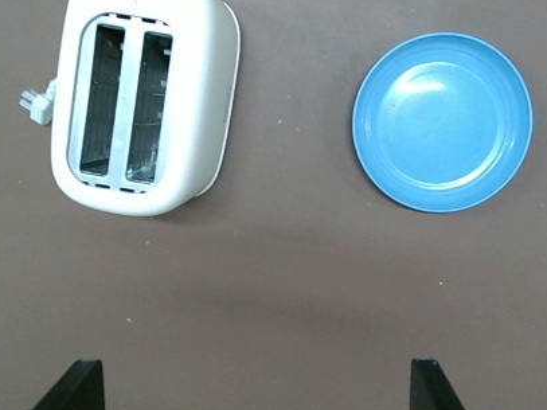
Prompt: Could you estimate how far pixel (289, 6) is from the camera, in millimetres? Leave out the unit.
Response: 576

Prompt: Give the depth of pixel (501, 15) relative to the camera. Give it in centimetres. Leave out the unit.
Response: 56.2

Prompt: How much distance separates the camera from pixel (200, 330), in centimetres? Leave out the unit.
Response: 65.1

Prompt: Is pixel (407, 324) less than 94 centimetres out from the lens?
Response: Yes

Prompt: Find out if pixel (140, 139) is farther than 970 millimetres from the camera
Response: No

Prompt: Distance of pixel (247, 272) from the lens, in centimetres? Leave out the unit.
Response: 63.4

